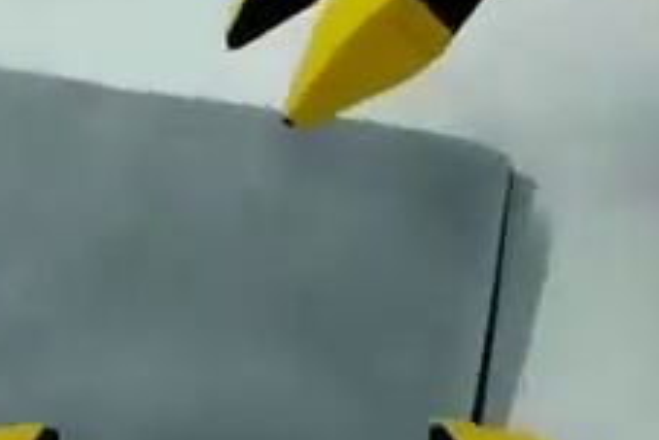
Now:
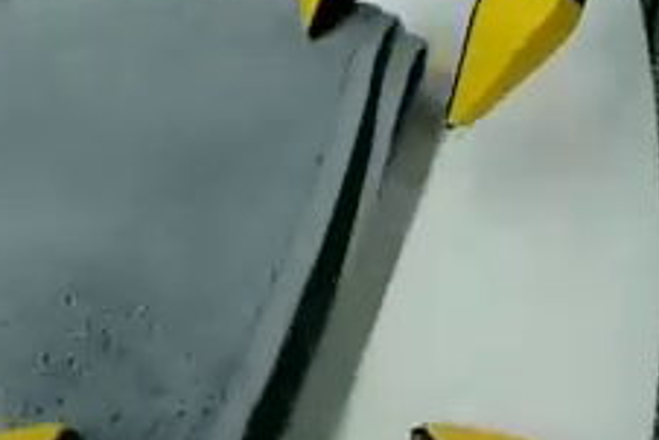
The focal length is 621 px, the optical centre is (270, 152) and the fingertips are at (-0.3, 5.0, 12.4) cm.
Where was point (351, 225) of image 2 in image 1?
[488, 370]
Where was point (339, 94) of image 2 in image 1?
[457, 242]
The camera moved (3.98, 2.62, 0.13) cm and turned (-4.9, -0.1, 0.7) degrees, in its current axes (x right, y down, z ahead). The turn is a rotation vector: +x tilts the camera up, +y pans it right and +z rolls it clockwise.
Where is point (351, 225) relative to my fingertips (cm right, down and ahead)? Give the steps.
Match in image 1: (488, 370)
Lens distortion: too large to triangulate
Depth ~ 16.4 cm
Right of the camera = (x - centre x) * depth / focal length = (351 - 270) * 16.4 / 621 = 2.1 cm
Down from the camera = (y - centre y) * depth / focal length = (225 - 152) * 16.4 / 621 = 1.9 cm
Offset = (right, down, depth) - fingertips = (2.1, 1.9, 16.4) - (-0.3, 5.0, 12.4) = (2.4, -3.1, 4.0) cm
Between the fingers? no
